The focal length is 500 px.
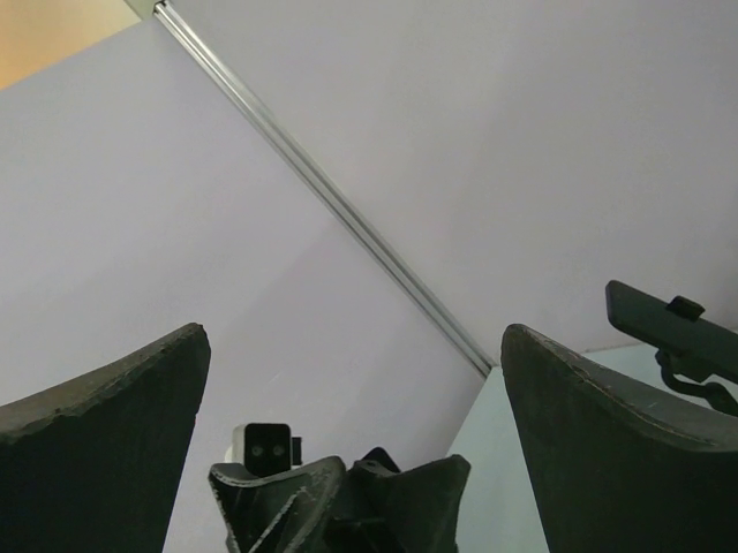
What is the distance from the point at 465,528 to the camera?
29.16 inches

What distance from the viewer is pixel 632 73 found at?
0.570 m

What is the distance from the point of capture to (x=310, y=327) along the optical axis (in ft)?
2.915

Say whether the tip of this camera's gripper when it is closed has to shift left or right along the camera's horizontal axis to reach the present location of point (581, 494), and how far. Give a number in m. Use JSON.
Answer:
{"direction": "right", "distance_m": 0.047}

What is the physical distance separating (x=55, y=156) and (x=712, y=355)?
0.859 metres

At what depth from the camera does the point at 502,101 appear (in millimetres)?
677

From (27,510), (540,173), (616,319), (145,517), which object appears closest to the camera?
(27,510)

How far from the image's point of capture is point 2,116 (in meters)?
0.709

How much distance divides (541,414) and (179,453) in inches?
3.55

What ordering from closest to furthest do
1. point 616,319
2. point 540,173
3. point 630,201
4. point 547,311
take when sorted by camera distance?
1. point 616,319
2. point 630,201
3. point 540,173
4. point 547,311

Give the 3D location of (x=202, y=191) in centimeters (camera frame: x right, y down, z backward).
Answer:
(-28.8, -14.6, -84.6)

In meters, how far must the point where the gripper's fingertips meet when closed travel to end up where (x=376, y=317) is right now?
0.824

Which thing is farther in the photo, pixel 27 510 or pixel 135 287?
pixel 135 287

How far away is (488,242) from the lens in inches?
33.45

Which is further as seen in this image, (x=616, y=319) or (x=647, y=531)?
(x=616, y=319)

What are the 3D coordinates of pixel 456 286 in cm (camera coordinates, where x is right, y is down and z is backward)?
(16.7, 1.9, -96.4)

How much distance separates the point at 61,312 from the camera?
0.685 meters

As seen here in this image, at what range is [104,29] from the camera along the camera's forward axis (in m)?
0.958

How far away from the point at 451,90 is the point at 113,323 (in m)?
0.596

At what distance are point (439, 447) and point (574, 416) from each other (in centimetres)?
92.4

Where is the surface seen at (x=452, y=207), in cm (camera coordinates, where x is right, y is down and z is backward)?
(14.0, -11.6, -84.4)

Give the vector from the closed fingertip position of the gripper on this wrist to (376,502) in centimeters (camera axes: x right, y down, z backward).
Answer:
(1.0, 14.5, -20.7)

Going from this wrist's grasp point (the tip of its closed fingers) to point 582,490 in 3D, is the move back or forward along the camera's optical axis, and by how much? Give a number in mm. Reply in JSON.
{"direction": "back", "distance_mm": 53}

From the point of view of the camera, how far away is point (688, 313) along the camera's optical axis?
0.454 metres

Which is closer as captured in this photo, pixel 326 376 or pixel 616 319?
pixel 616 319

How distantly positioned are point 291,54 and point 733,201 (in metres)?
0.672

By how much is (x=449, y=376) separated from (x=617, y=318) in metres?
0.634
